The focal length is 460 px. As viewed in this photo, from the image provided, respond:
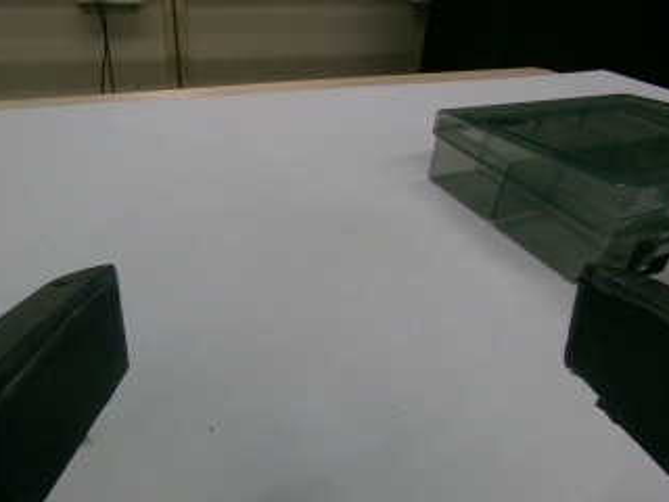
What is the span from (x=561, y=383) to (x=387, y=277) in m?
0.085

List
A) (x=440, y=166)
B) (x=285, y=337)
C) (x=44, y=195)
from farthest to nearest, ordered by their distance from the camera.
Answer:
(x=440, y=166) → (x=44, y=195) → (x=285, y=337)

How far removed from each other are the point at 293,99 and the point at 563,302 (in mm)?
302

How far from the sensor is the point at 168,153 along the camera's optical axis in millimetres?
309

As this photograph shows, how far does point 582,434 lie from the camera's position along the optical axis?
0.554ft

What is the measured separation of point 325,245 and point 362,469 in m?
0.122

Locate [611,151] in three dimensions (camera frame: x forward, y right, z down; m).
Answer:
(0.296, 0.172, -0.062)

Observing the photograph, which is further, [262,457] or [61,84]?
[61,84]

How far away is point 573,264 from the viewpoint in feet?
0.787

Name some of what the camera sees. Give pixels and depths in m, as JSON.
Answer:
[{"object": "box", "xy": [590, 170], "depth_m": 0.227}]

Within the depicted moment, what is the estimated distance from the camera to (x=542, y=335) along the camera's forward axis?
8.17 inches

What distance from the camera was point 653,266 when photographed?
0.244 m

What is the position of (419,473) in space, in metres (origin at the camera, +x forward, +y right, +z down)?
(0.148, 0.027, 0.072)

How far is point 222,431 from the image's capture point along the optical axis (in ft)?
0.490

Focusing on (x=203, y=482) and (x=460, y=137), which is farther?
(x=460, y=137)

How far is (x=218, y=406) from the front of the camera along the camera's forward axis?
6.17 inches

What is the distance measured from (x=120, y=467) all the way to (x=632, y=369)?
0.137 meters

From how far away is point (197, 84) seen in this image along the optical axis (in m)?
1.482
